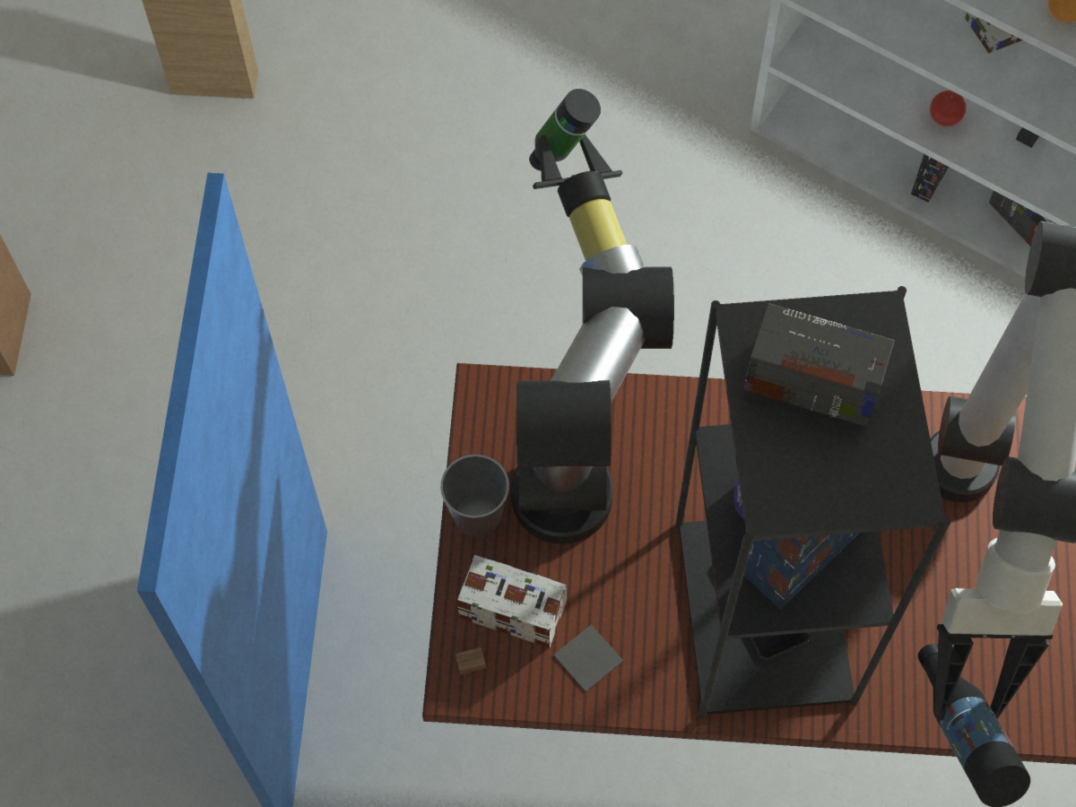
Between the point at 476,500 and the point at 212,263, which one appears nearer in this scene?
the point at 212,263

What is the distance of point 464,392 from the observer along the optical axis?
2649 mm

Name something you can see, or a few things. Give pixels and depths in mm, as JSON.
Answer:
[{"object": "tile", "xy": [588, 658], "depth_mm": 2480}, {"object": "box", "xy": [818, 364], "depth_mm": 1876}]

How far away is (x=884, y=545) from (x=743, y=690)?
0.940 ft

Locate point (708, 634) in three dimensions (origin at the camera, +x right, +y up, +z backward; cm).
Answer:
(22.4, -30.3, -248.3)

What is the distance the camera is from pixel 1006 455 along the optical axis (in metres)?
2.449

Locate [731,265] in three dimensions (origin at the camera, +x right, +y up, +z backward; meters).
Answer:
(0.363, 0.258, -3.559)

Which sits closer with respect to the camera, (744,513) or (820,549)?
(744,513)

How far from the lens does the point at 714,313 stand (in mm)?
2000

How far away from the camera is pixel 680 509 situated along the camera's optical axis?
2.498 meters

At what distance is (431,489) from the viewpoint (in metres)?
3.368

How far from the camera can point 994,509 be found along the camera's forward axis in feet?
6.672

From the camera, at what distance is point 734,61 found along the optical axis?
12.328ft

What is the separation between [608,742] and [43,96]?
169.7 cm

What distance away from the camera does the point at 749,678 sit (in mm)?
2458

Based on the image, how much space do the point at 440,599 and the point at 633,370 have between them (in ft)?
3.429

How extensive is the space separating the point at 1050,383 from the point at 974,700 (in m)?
0.394

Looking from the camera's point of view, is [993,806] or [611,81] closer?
[993,806]
